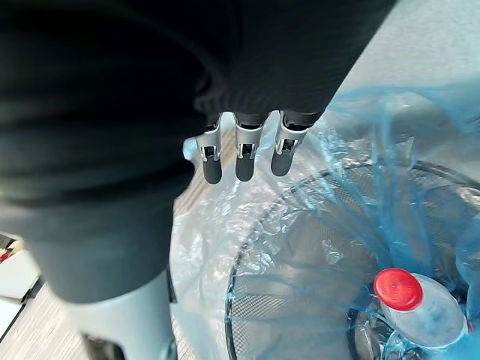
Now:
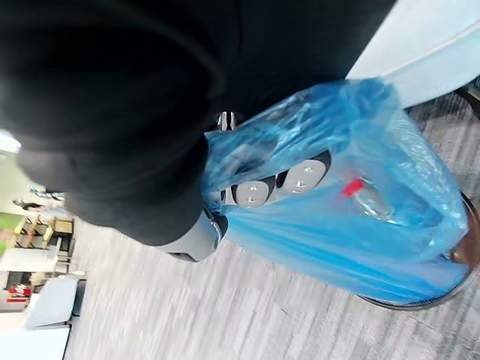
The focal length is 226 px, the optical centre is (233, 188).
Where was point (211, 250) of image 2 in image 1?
moved
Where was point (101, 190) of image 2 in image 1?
on the gripper
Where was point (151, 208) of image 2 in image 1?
on the gripper
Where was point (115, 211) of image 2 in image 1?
on the gripper
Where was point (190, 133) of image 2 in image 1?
on the gripper
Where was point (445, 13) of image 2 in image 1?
out of view
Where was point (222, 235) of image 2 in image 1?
moved
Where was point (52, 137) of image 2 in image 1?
on the gripper
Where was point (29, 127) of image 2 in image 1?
on the gripper
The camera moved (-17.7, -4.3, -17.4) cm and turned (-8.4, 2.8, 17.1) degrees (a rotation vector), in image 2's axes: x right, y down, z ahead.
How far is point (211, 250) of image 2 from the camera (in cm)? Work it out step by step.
Same point in image 1: it moved, so can't triangulate
Estimated depth ≈ 11.3 cm
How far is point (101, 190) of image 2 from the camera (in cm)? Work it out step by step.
Same point in image 1: it moves with the camera, so can't triangulate
Estimated depth ≈ 5.7 cm
